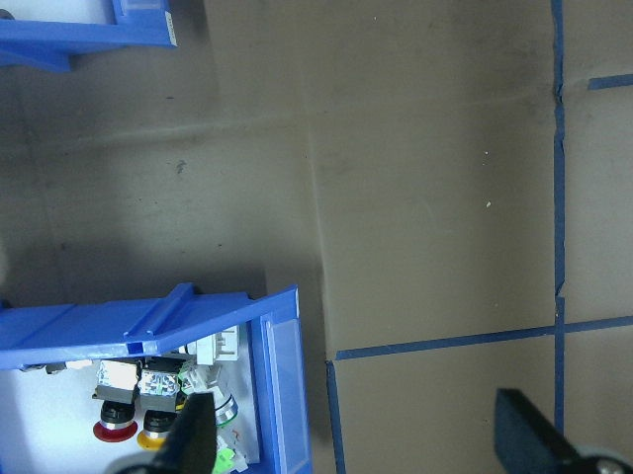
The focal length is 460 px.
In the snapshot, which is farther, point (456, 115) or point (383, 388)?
point (383, 388)

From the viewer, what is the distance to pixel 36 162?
42.3cm

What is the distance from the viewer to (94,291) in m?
0.451

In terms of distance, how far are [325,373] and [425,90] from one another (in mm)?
297

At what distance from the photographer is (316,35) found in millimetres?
406

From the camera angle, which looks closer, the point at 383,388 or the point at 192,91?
the point at 192,91

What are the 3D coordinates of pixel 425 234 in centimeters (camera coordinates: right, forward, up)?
(10.3, 44.7, 0.2)

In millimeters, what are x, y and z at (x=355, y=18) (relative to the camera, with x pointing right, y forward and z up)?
(31, 403, 193)

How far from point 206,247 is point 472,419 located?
1.101 feet

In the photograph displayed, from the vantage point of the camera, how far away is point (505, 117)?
1.393 feet

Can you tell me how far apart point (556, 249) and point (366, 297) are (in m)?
0.194

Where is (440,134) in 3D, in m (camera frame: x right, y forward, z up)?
(0.112, 0.427, 0.095)

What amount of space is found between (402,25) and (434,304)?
0.876 feet

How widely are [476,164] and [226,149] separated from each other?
23.5 centimetres

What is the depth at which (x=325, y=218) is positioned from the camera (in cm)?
44.1

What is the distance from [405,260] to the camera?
1.483 ft

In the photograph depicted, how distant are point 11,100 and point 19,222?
0.113m

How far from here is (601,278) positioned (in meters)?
0.461

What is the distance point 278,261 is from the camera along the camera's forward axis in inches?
17.68

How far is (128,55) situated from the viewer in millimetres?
405
